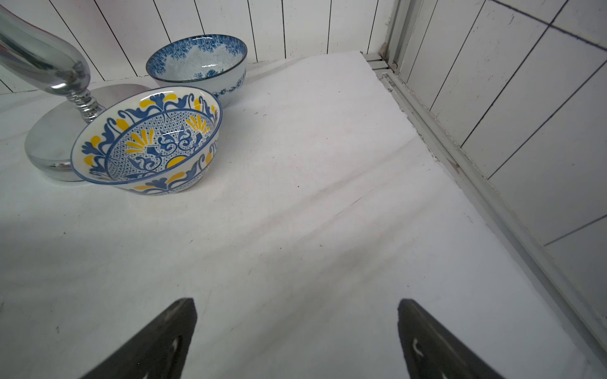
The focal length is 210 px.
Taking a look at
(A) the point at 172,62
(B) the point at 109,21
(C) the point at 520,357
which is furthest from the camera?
(B) the point at 109,21

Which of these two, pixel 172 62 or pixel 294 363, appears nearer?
pixel 294 363

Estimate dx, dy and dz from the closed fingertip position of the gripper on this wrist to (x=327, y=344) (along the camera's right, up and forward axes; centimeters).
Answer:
(1.8, -4.1, 4.0)

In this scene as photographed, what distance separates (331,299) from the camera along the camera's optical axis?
0.495ft

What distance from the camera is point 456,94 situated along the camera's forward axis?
29.4cm

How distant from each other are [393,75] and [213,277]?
0.400 m

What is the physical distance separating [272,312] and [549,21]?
0.331 m

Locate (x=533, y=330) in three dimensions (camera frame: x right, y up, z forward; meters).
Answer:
(0.152, -0.084, 0.136)

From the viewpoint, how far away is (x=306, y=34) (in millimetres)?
358

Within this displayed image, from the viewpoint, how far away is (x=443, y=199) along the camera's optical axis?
0.201 metres

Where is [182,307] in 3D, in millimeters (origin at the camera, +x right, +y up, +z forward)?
(-47, -45, 87)

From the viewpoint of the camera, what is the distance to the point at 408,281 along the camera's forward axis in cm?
15.6

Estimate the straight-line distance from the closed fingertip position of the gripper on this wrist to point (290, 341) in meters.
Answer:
0.059

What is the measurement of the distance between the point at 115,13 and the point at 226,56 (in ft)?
0.605

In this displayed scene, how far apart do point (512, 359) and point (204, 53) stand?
15.84 inches

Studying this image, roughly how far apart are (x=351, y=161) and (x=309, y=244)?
10.0cm

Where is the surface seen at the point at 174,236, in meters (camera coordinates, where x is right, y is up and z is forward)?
(-0.106, -0.037, 0.183)

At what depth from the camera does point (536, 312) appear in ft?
0.467

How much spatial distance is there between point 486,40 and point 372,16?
182 millimetres

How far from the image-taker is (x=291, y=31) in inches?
13.85

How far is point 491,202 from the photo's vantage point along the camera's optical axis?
0.736 ft

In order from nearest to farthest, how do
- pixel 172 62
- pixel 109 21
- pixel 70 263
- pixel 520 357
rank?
1. pixel 520 357
2. pixel 70 263
3. pixel 172 62
4. pixel 109 21

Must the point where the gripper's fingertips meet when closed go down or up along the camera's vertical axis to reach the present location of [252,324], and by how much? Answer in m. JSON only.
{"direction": "down", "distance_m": 0.034}

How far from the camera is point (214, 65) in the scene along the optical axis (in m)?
0.296

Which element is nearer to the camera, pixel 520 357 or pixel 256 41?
pixel 520 357

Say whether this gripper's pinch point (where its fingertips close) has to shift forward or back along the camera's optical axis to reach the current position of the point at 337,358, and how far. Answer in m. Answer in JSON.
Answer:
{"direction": "forward", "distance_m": 0.036}

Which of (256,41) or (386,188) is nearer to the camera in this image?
(386,188)
